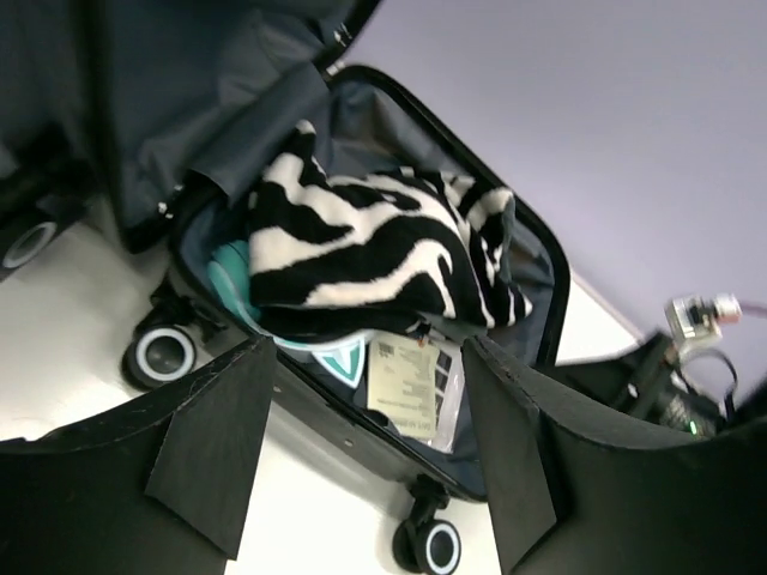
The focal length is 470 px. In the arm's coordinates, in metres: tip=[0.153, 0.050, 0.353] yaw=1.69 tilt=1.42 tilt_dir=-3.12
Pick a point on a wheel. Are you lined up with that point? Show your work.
Wheel: at (25, 236)
Going straight down, the gripper lands at: (170, 474)
Error right in the image ≈ -0.146 m
Error up in the image ≈ 0.145 m
Image right, in the arm's axes = (cos(yaw), sin(yaw)) = (cos(1.69), sin(1.69)) = (-0.119, 0.993)
Image up, in the arm's axes = (-sin(yaw), cos(yaw)) = (-0.993, -0.119)
Move = error right × image right + error up × image up = -0.146 × (-0.119, 0.993) + 0.145 × (-0.993, -0.119) = (-0.127, -0.162) m
Goal = tip + move = (0.153, 0.050) + (-0.127, -0.162) = (0.026, -0.112) m
Distance to move = √((-0.127)² + (-0.162)²) = 0.206 m
Lined up (within 0.02 m)? 0.206 ≥ 0.02, so no
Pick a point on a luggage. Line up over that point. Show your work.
Luggage: at (185, 95)
Going straight down, the gripper lands at: (170, 474)
Error right in the image ≈ -0.072 m, after correcting for the viewing angle (in raw pixels, the point is right of the landing spot)
Error up in the image ≈ 0.289 m
Image right, in the arm's axes = (cos(yaw), sin(yaw)) = (cos(1.69), sin(1.69)) = (-0.119, 0.993)
Image up, in the arm's axes = (-sin(yaw), cos(yaw)) = (-0.993, -0.119)
Move = error right × image right + error up × image up = -0.072 × (-0.119, 0.993) + 0.289 × (-0.993, -0.119) = (-0.278, -0.106) m
Goal = tip + move = (0.153, 0.050) + (-0.278, -0.106) = (-0.125, -0.056) m
Distance to move = √((-0.278)² + (-0.106)²) = 0.298 m
Lined up before the move (within 0.02 m)? 0.298 ≥ 0.02, so no
